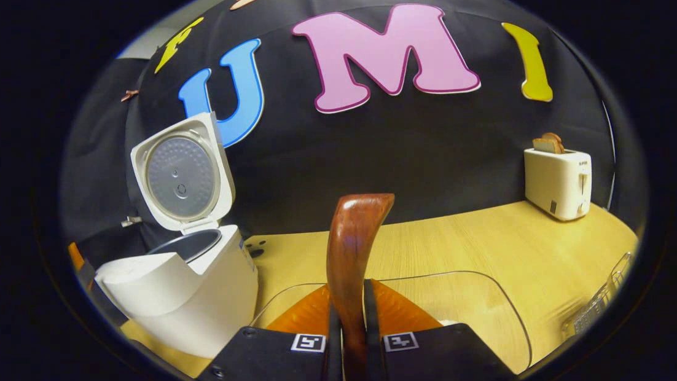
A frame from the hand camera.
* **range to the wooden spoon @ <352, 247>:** 3.0 inches
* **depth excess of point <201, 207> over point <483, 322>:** 7.2 inches
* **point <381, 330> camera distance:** 2.7 inches
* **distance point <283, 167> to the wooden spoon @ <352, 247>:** 16.2 inches
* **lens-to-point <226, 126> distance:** 16.0 inches
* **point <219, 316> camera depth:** 6.1 inches
